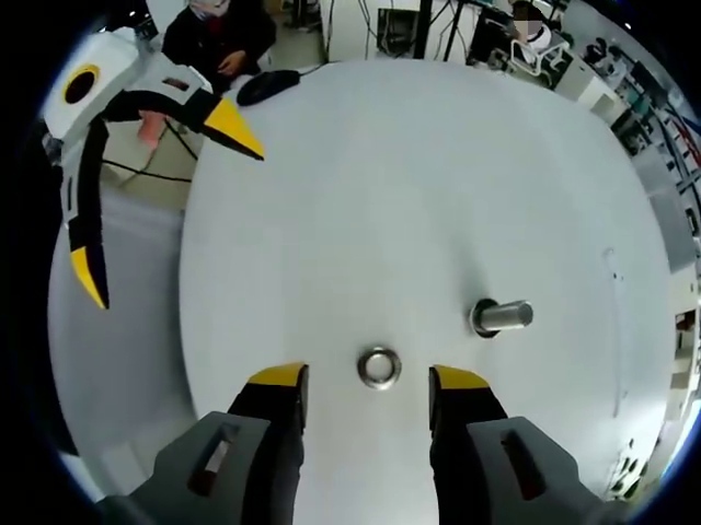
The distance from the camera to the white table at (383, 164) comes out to 9 inches.
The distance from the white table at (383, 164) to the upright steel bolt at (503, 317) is 7 inches.
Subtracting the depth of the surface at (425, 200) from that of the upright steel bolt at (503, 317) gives -3 inches.
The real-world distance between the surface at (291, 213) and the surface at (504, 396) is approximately 11 inches.
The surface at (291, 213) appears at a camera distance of 9 inches.
